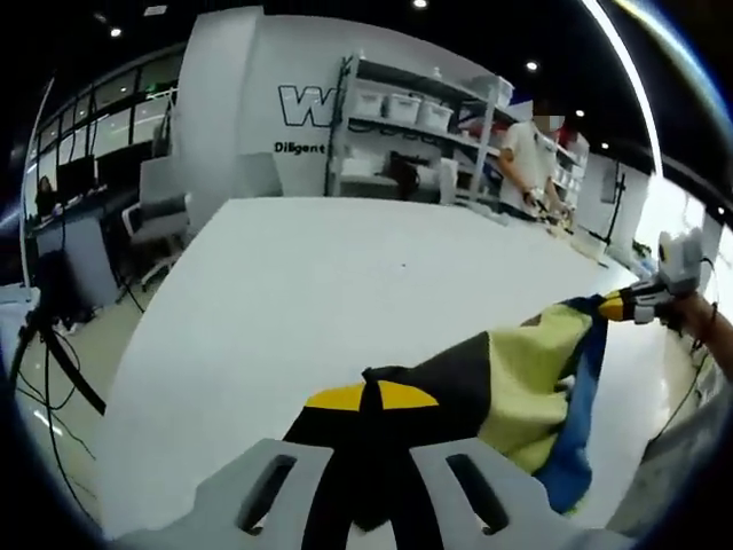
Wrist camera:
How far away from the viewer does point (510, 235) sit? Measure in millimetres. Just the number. 899
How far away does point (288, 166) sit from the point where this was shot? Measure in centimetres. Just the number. 225.9
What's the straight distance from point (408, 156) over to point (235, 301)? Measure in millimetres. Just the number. 2833
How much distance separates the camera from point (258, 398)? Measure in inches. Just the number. 8.0
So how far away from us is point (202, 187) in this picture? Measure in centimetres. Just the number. 175.3
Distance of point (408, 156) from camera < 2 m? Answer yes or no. no
